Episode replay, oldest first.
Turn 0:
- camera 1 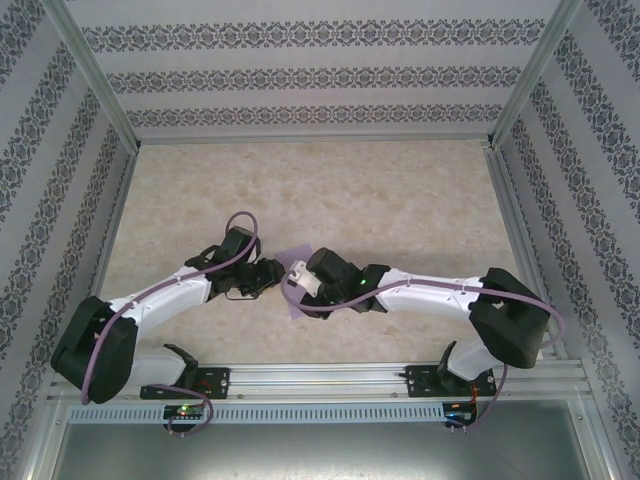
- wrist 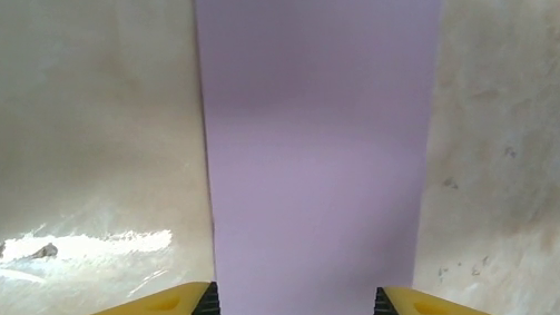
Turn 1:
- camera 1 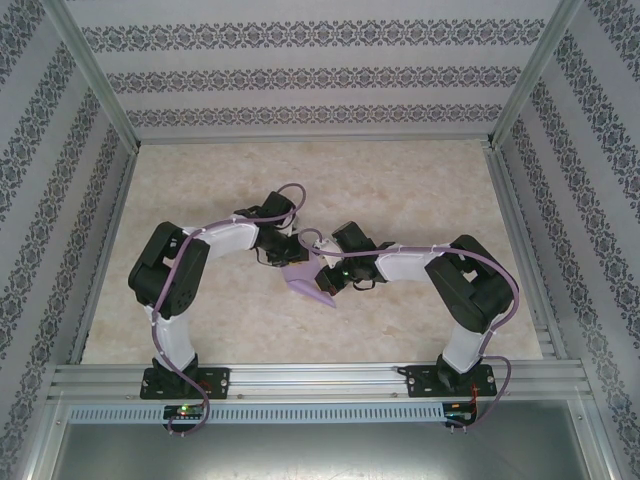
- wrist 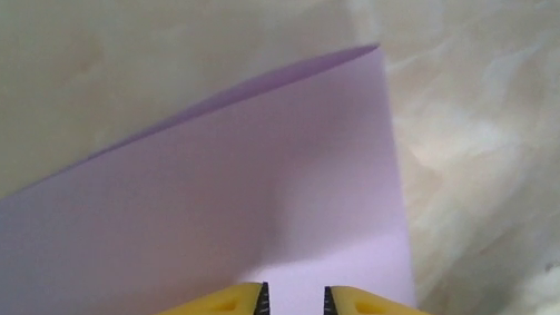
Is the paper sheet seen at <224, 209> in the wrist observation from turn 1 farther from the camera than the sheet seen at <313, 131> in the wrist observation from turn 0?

No

